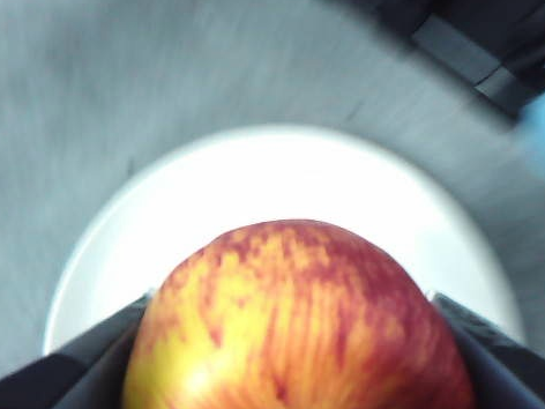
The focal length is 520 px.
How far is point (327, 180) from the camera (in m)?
0.247
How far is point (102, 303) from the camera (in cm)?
24.9
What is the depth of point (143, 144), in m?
0.279
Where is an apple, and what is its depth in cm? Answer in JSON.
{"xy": [289, 331], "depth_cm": 8.2}
